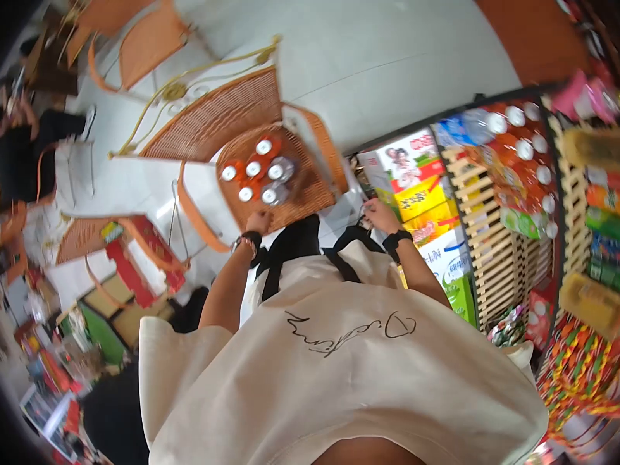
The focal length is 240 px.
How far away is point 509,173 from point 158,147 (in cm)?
93.6

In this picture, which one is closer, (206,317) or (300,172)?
(206,317)

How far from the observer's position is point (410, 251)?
0.473 metres

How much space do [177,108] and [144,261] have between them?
0.963 meters

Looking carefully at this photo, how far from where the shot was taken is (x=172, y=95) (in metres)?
0.369

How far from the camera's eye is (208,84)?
15.95 inches

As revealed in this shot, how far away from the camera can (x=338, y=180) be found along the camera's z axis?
0.754 meters

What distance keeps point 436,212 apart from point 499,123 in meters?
0.414

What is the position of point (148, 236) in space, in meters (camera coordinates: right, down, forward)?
(-0.748, 0.024, 0.911)

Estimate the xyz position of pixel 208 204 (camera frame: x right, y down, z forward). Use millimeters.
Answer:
(-636, -172, 1390)

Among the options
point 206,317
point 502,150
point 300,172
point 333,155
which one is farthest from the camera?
point 300,172

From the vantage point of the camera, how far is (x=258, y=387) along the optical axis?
164 millimetres

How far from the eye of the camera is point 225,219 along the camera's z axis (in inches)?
55.48

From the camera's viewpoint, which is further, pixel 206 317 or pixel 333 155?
pixel 333 155

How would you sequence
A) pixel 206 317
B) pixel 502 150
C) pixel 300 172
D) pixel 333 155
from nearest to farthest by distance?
pixel 206 317, pixel 502 150, pixel 333 155, pixel 300 172

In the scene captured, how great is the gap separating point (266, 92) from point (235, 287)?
18.87 inches

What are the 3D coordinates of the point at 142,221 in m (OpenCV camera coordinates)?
(-0.797, -0.048, 0.924)

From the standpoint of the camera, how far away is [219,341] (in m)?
0.228

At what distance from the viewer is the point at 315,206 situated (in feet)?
3.096

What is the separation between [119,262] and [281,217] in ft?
3.031

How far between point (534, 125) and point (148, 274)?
1717 millimetres

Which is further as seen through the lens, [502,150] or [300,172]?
[300,172]

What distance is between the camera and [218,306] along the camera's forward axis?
378 millimetres
